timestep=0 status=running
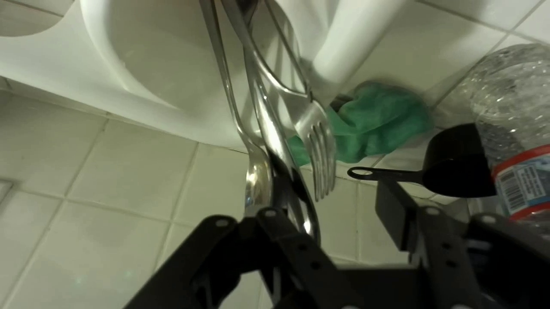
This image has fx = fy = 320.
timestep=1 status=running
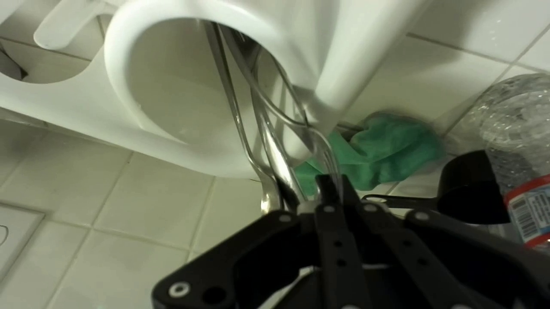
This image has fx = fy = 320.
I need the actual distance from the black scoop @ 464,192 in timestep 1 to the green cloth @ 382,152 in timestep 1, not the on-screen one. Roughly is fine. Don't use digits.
Ten centimetres
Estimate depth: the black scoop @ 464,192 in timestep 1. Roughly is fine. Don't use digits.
Thirty-two centimetres
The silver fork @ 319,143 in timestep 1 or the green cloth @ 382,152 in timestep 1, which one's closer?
The silver fork
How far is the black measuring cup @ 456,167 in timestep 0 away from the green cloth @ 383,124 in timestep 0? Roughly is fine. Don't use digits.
Nine centimetres
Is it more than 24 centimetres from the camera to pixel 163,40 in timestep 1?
No
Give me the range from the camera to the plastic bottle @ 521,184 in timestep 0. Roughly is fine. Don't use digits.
Twenty centimetres
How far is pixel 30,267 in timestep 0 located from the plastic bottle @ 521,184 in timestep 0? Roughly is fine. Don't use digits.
Forty-one centimetres
